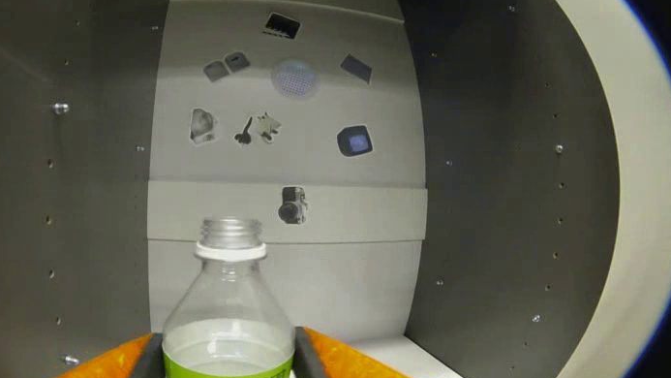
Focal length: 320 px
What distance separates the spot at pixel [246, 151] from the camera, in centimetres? around 34 centimeters
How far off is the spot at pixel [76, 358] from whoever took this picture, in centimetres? around 12 centimeters
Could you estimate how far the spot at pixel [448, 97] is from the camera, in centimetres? around 37 centimeters
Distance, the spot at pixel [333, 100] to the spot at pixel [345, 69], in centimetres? around 6 centimeters
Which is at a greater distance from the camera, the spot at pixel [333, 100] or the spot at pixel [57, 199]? the spot at pixel [333, 100]
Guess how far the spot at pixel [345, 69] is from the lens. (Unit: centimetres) around 39 centimeters
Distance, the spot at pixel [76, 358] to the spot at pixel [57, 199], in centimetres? around 12 centimeters
